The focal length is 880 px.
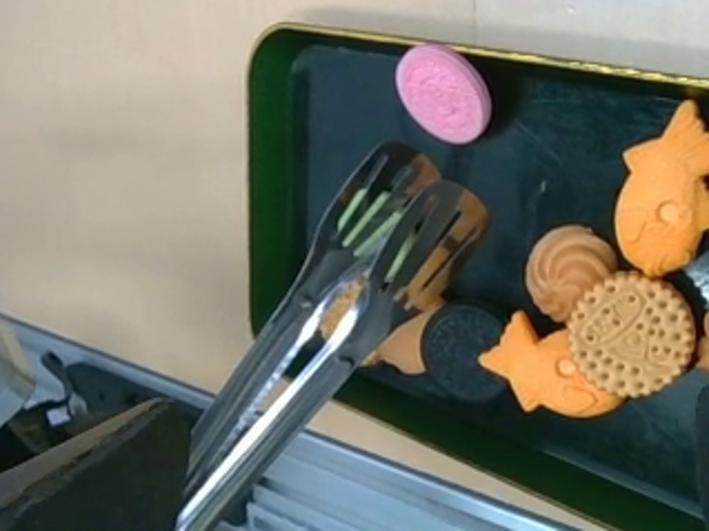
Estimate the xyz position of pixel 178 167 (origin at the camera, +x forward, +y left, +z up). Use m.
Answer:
(0.540, 0.102, 0.057)

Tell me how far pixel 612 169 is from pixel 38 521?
0.906 feet

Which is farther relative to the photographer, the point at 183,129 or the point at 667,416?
the point at 183,129

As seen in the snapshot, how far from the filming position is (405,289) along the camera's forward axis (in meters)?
0.357

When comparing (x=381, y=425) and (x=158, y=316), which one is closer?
(x=381, y=425)

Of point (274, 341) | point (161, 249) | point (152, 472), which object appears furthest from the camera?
point (161, 249)

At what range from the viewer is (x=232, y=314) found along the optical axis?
0.534m

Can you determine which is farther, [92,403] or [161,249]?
[92,403]

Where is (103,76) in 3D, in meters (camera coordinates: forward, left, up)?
(0.576, 0.155, 0.117)

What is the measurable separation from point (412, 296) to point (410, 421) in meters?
0.080

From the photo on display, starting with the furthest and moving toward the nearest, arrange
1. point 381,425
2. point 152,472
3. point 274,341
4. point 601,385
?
point 381,425 > point 274,341 > point 601,385 > point 152,472

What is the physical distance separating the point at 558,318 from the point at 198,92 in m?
0.261

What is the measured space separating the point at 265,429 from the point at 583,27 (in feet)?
0.671

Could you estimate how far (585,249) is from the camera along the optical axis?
1.113 ft

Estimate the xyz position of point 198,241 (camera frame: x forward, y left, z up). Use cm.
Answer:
(54.2, 9.1, 1.4)

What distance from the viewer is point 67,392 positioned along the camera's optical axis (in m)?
0.679

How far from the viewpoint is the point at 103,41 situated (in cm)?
56.8

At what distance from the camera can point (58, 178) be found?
64.1 cm

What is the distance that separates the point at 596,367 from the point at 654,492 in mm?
67

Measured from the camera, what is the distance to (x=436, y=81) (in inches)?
14.21

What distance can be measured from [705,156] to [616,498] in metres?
0.148

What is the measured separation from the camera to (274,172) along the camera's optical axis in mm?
463

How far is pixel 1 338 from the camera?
0.291m
